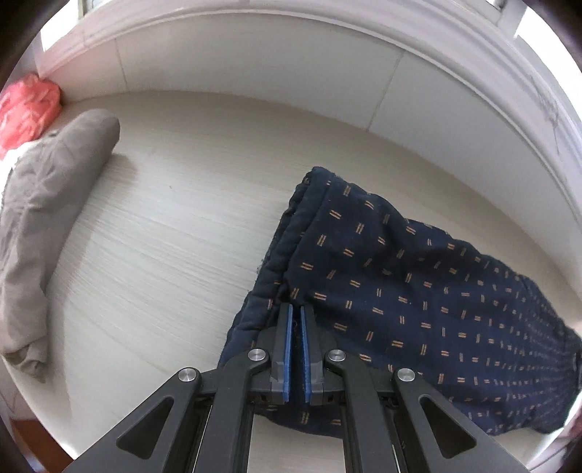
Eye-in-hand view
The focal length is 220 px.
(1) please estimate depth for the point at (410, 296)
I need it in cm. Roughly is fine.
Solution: The point at (410, 296) sits about 14 cm away.
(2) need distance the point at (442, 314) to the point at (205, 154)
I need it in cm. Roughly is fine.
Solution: Somewhere around 24 cm.
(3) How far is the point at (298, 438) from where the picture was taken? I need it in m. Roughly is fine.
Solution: Estimated at 0.10 m.
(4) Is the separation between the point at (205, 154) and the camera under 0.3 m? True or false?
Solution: True.
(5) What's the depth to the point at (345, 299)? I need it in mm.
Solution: Estimated at 126 mm.
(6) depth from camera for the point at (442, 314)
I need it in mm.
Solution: 137 mm from the camera.
